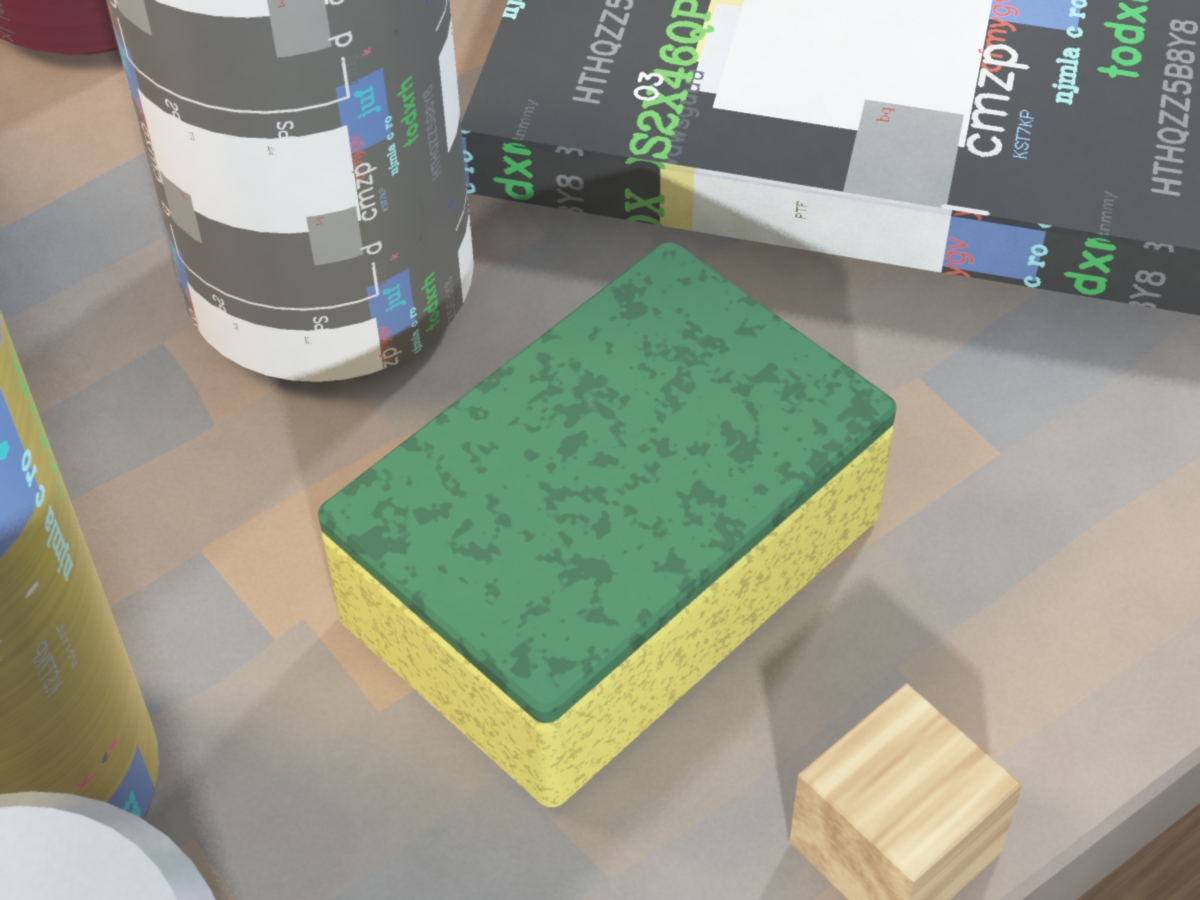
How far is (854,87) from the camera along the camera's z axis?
48.6 centimetres

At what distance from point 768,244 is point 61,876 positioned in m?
0.28

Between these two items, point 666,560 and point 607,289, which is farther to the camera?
point 607,289

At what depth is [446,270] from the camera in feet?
1.48

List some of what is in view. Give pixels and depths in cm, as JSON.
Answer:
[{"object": "cube", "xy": [903, 806], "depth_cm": 36.8}]

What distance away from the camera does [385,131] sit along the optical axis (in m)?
0.40

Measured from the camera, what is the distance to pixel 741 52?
49.3 cm

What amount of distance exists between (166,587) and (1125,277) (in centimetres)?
21.5

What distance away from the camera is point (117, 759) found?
37.5 cm

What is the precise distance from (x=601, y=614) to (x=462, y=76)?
0.611ft

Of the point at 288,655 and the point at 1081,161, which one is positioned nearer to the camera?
the point at 288,655

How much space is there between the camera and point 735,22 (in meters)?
0.50

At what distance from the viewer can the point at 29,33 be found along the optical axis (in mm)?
512

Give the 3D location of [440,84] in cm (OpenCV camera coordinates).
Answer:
(-3.1, -7.1, 41.3)

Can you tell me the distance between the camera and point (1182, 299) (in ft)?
1.53

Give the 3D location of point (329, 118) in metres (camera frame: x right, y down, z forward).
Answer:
(-0.050, -0.061, 0.394)

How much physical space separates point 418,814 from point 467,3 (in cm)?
22.5

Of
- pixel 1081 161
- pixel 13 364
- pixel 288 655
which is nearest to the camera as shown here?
pixel 13 364
